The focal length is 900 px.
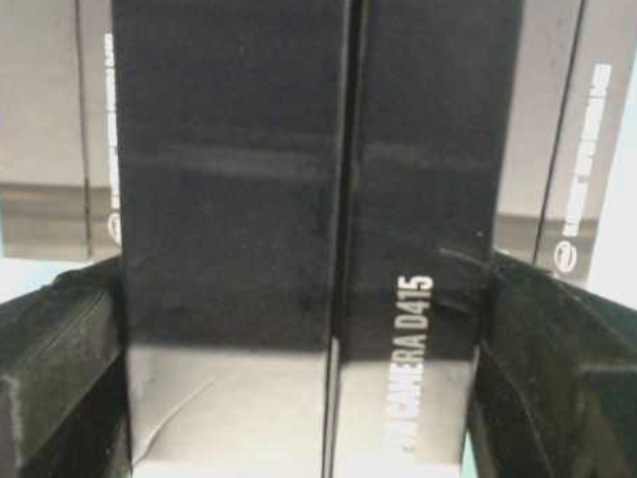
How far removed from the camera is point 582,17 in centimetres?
29.2

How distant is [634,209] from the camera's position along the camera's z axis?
1.236ft

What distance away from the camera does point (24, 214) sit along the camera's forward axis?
31.6 cm

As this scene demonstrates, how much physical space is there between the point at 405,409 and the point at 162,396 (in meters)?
0.036

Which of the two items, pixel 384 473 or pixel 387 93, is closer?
pixel 387 93

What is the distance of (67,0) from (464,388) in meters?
0.210

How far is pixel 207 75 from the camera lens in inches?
4.54

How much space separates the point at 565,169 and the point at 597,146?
0.013 meters

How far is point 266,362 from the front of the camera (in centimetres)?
13.1

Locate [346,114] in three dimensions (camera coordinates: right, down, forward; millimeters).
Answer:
(4, -16, 118)

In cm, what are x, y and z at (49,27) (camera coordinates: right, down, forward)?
(-8.8, -6.9, 29.2)

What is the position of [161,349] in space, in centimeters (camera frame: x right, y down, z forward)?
(-2.3, 1.6, 13.0)

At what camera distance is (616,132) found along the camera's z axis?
0.307m

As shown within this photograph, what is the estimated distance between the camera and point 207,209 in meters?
0.122

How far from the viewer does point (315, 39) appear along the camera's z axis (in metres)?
0.114

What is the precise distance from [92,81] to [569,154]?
0.164 m

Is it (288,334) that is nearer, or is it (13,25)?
(288,334)

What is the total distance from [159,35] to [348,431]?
0.064 metres

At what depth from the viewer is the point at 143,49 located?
11.4 cm

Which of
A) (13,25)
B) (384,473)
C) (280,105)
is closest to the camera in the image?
(280,105)

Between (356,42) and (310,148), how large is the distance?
0.049 feet

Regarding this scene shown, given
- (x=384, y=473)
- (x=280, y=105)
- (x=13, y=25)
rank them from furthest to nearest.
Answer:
(x=13, y=25), (x=384, y=473), (x=280, y=105)
